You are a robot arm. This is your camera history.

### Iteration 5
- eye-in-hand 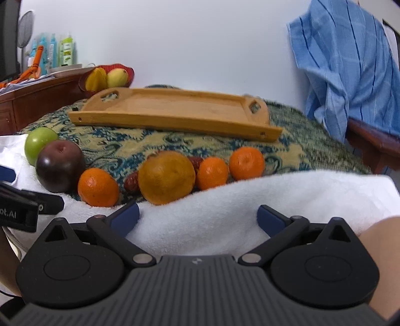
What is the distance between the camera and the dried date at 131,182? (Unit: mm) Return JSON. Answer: {"value_mm": 174}
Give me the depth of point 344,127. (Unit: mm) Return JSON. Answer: {"value_mm": 502}
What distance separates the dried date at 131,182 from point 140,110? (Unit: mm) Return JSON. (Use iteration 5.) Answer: {"value_mm": 228}

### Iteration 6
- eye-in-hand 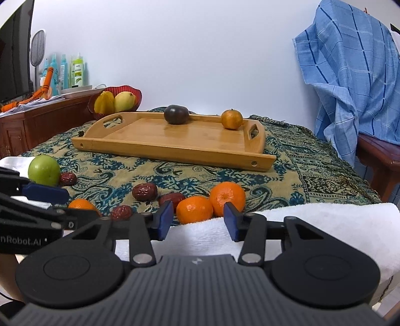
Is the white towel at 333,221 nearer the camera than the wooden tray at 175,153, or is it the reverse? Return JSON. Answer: {"value": "white towel"}
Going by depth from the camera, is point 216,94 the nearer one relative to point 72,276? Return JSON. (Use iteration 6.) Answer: {"value": false}
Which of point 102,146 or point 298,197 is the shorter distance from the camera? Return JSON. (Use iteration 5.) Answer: {"value": "point 298,197"}
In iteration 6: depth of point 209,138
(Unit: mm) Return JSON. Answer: {"value_mm": 373}
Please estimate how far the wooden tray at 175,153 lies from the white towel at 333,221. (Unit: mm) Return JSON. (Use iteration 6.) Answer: {"value_mm": 238}
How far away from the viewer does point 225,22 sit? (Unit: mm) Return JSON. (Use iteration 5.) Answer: {"value_mm": 630}
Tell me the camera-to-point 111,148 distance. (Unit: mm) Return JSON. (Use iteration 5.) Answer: {"value_mm": 243}
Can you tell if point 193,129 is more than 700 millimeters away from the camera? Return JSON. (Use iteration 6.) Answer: {"value": false}
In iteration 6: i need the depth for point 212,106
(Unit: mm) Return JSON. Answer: {"value_mm": 795}
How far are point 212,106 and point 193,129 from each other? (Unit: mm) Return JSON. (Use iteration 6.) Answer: {"value_mm": 401}
